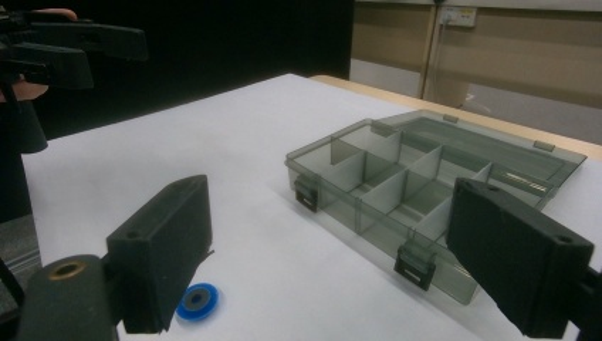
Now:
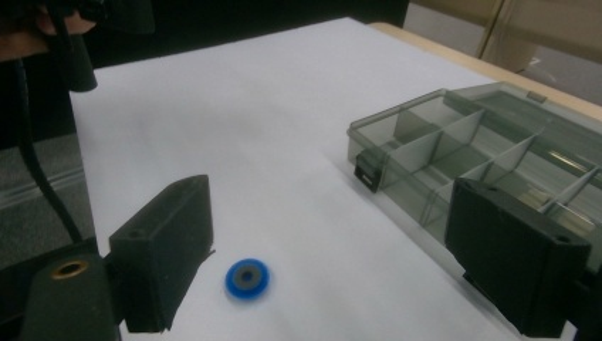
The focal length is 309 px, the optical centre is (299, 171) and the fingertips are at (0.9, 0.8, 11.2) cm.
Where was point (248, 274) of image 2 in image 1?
[197, 297]
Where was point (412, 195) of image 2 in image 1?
[347, 208]
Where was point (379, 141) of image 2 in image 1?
[317, 168]
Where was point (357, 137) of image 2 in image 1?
[293, 166]
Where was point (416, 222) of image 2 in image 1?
[353, 231]
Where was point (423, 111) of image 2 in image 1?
[354, 139]
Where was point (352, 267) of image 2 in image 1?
[297, 278]
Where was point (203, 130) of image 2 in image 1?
[156, 179]
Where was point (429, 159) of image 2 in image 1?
[362, 178]
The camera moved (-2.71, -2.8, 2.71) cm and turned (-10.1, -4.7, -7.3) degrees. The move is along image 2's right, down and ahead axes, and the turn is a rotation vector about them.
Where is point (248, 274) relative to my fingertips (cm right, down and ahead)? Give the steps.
Match in image 1: (197, 297)
Lens distortion: small
Corrected for the turn = (197, 297) rotated by (10.1, 4.7, 7.3) degrees = (218, 224)
Parallax in y = 224 - 274 = -50 px
Pixels from centre = 224 - 171 = 53 px
Depth = (focal length * move down - pixels from centre * move ahead) / parallax = (309 * (-2.8) - 53 * 2.71) / (-50) = (-865.2 - 143.63) / (-50) = -1008.83 / (-50) = 20.2 cm
Right of the camera = (x - centre x) * depth / focal length = (248 - 299) * 20.2 / 309 = -3.3 cm
Down from the camera = (y - centre y) * depth / focal length = (274 - 171) * 20.2 / 309 = 6.7 cm
Offset = (right, down, depth) - fingertips = (-3.3, 6.7, 20.2) - (0.9, 0.8, 11.2) = (-4.2, 5.9, 9.0) cm
Would the fingertips close on that exact spot? no
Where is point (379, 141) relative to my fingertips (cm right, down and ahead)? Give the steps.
Match in image 1: (317, 168)
Lens distortion: small
Corrected for the turn = (317, 168) rotated by (10.1, 4.7, 7.3) degrees = (347, 117)
Parallax in x = 347 - 379 = -32 px
Pixels from centre = 347 - 299 = 48 px
Depth = (focal length * move right - pixels from centre * move ahead) / parallax = (309 * (-2.71) - 48 * 2.71) / (-32) = (-837.39 - 130.08) / (-32) = -967.47 / (-32) = 30.2 cm
Right of the camera = (x - centre x) * depth / focal length = (379 - 299) * 30.2 / 309 = 7.8 cm
Down from the camera = (y - centre y) * depth / focal length = (141 - 171) * 30.2 / 309 = -2.9 cm
Offset = (right, down, depth) - fingertips = (7.8, -2.9, 30.2) - (0.9, 0.8, 11.2) = (6.9, -3.7, 19.0) cm
Would the fingertips close on that exact spot? no
